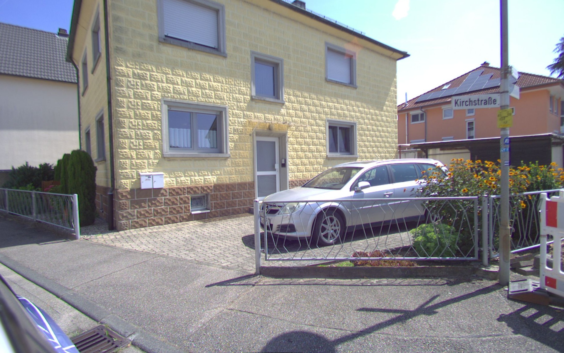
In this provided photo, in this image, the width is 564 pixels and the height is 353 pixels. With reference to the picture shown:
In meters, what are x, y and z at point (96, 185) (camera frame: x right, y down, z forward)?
(-4.99, 0.28, 8.06)

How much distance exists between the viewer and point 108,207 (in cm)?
789

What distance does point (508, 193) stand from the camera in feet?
12.3

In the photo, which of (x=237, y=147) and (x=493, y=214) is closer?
(x=493, y=214)

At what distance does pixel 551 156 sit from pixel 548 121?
51.9 feet

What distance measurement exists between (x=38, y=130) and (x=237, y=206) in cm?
1430

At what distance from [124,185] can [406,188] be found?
6308 millimetres

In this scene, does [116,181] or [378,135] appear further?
[378,135]

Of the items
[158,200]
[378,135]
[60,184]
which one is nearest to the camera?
[158,200]

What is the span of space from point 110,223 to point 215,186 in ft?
9.30

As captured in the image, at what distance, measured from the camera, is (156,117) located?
738 cm

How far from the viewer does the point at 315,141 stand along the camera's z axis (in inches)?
429

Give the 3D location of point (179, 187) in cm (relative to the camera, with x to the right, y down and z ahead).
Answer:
(-258, 30, 774)

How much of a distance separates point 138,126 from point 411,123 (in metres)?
28.7

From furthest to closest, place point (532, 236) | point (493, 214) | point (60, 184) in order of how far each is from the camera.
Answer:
point (60, 184)
point (532, 236)
point (493, 214)

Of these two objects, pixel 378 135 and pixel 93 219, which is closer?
pixel 93 219

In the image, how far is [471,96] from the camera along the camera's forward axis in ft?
11.1

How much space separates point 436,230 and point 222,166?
18.5 ft

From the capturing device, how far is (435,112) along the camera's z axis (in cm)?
2788

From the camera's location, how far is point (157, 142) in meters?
7.41

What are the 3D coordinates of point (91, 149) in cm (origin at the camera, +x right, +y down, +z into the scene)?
(-677, -92, 1067)

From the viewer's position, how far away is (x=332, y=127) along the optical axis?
11917mm

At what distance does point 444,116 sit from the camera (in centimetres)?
2739
